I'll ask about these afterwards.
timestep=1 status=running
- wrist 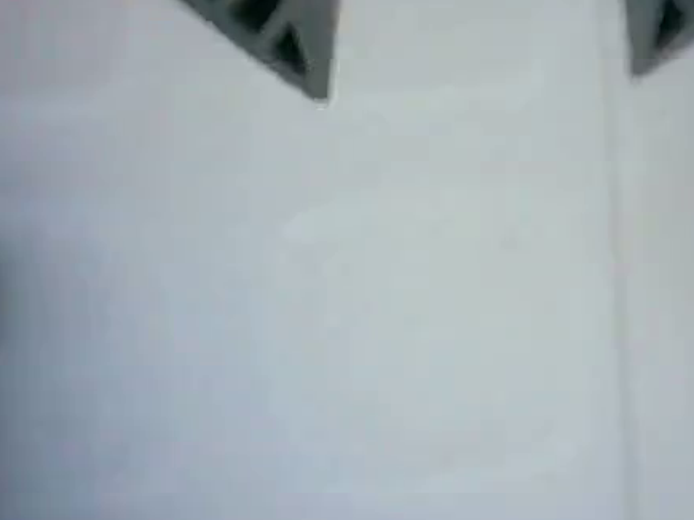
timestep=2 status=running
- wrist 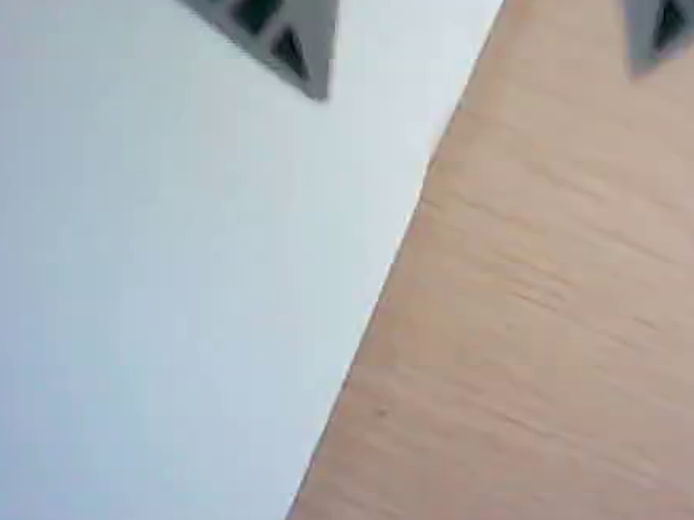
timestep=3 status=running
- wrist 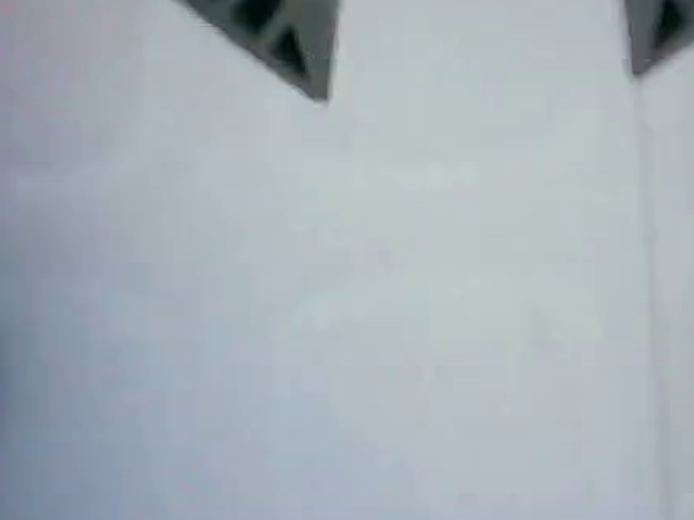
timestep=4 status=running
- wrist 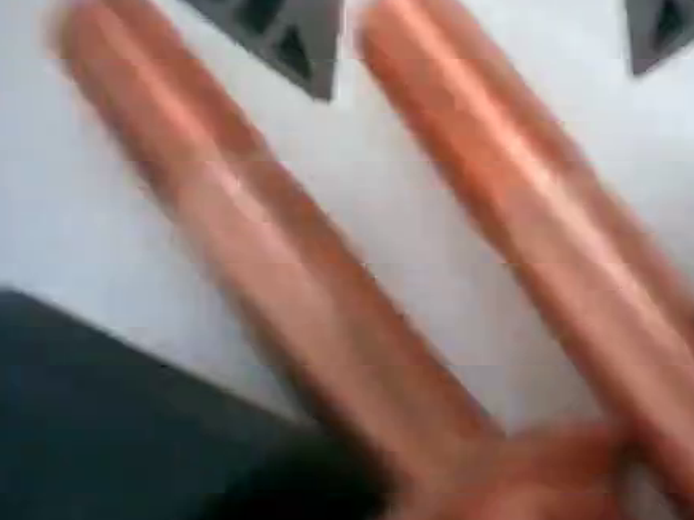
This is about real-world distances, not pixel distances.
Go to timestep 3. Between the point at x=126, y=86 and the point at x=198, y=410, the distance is 4.4in.
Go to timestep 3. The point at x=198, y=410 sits 9.9in from the camera.
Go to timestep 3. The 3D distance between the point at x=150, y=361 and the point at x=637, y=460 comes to 6.6in.
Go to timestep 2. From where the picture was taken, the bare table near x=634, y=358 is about 9.6in away.
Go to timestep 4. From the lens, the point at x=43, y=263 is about 5.4in away.
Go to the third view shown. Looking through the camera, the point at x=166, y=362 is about 9.8in away.
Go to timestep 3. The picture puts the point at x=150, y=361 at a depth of 9.8in.
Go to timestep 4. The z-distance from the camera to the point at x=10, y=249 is 5.4in.
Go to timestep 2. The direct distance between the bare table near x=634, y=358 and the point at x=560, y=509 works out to 2.3in.
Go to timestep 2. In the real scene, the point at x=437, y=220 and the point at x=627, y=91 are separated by 2.9in, point to point.
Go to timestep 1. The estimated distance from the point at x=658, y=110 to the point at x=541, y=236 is 2.5in.
